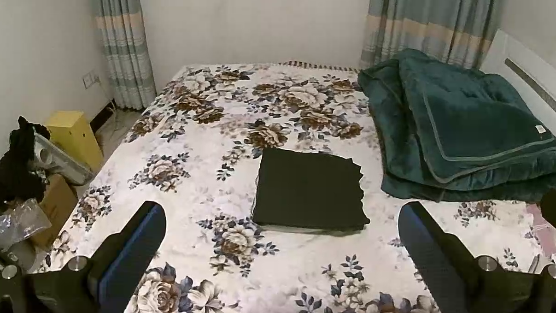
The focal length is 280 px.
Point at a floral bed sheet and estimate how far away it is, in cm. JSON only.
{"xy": [205, 139], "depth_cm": 105.7}
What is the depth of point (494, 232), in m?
0.695
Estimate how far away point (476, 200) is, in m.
0.806
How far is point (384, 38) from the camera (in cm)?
153.1
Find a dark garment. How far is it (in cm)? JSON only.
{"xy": [309, 191], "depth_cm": 76.8}
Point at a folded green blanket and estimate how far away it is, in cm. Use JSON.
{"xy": [468, 135], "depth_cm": 73.2}
